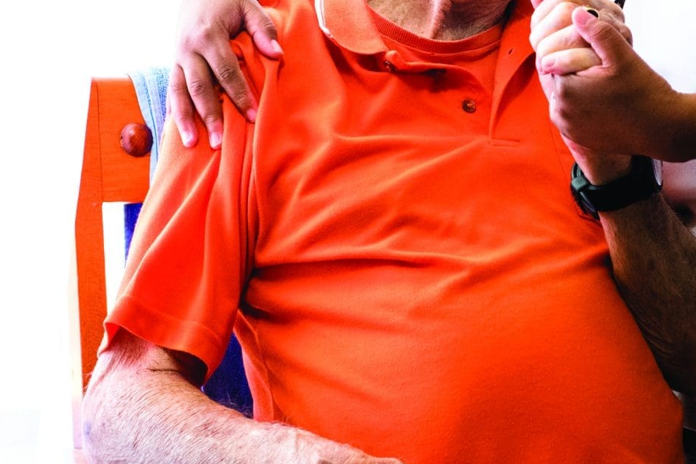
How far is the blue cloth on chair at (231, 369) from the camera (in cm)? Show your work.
Edges: (135, 68), (223, 405)
Physical span: about 37.3 cm
Span in pixels = sqrt((223 - 135)^2 + (405 - 68)^2) = 348 px
Focal length: about 1420 px
Distance from the camera = focal length * physical span / span in pixels = 1420 * 37.3 / 348 = 152.2 cm
